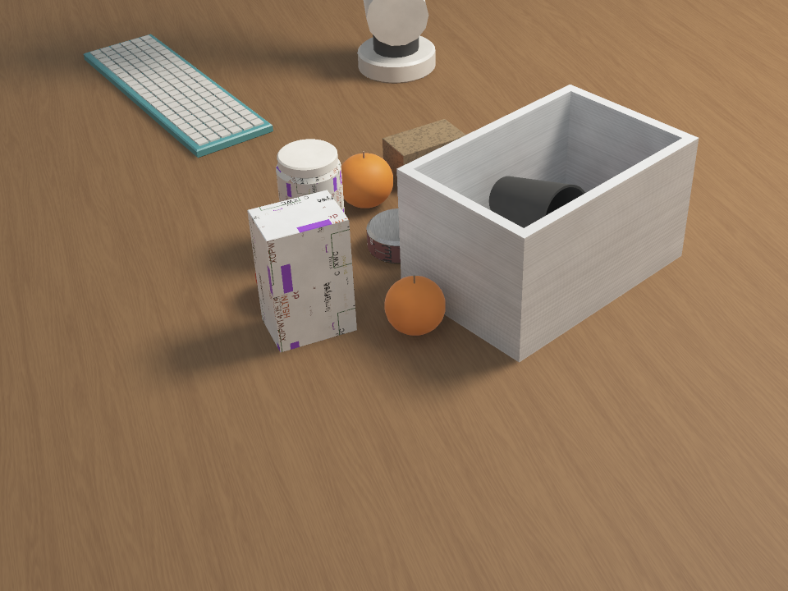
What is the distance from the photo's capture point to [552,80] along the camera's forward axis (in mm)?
1821

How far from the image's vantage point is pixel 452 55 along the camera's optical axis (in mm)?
1911

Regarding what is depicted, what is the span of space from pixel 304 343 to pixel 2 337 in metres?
0.365

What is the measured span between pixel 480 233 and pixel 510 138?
214mm

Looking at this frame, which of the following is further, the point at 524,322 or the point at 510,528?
the point at 524,322

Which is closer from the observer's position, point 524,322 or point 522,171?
point 524,322

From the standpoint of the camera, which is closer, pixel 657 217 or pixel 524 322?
pixel 524 322

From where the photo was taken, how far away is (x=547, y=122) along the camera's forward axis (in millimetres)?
1418

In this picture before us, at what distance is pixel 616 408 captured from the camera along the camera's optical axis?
119.7 cm

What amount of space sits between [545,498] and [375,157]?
59.0 centimetres

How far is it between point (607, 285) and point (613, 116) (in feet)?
0.723

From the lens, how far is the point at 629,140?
1382 mm

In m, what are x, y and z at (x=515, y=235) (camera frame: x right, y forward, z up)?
(0.127, 1.170, 0.063)

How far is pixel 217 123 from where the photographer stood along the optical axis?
1.709m

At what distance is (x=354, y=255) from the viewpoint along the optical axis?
144.3 centimetres

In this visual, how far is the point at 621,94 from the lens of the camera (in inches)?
69.79

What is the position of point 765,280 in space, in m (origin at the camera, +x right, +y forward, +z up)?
(0.457, 1.369, 0.019)
